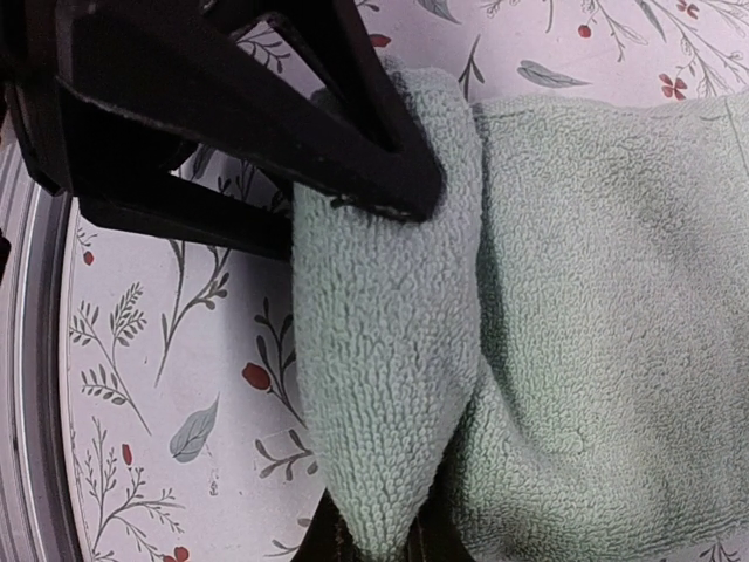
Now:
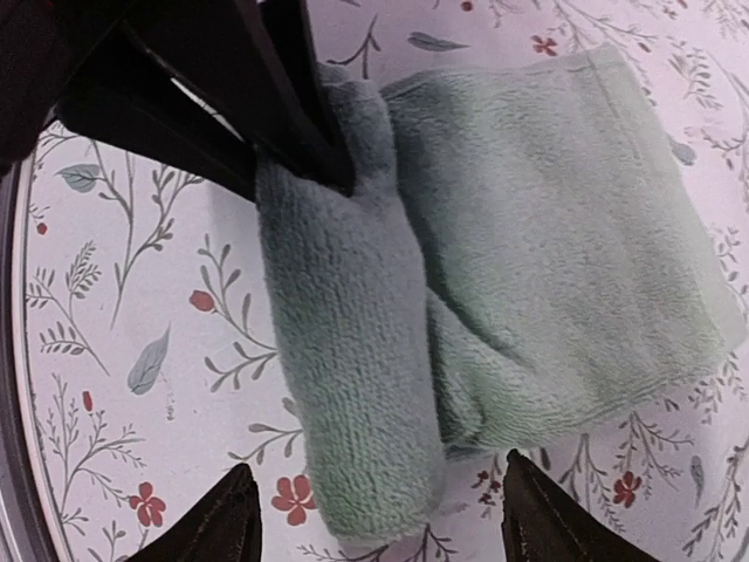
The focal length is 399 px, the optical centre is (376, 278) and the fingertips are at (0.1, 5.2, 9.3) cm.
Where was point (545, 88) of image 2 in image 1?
[673, 137]
